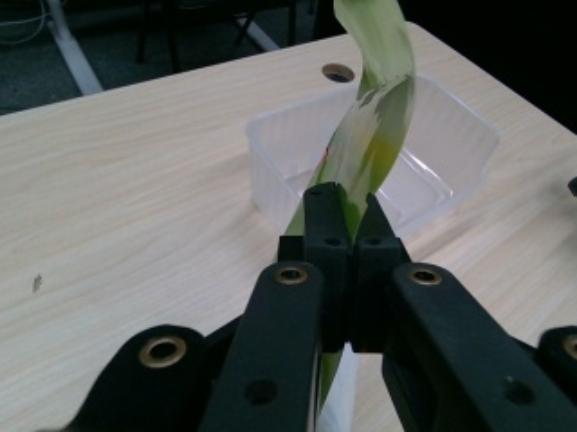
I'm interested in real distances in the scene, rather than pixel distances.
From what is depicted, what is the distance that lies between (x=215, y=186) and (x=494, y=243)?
0.306 metres

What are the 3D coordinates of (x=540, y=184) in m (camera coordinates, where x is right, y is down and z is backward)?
(0.322, -0.041, -0.483)

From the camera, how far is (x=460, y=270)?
0.385m

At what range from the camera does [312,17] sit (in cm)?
191.2

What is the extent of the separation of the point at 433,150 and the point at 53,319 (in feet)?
1.349

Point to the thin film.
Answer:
(372, 117)

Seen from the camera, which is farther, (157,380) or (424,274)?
(424,274)

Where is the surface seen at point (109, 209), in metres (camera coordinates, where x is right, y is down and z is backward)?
(-0.169, -0.006, -0.376)

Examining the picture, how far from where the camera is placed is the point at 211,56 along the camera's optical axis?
5.276 ft

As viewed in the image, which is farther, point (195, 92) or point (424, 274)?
point (195, 92)

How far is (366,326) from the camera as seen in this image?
0.086 metres

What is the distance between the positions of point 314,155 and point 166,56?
1.393 metres

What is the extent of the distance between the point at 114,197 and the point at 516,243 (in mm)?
424

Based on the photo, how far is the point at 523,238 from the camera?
42.3cm

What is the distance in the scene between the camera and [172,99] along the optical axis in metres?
0.486

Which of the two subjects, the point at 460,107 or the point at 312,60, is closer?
the point at 460,107

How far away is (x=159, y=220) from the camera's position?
0.377m

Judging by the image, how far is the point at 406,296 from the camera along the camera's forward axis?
7.1 centimetres
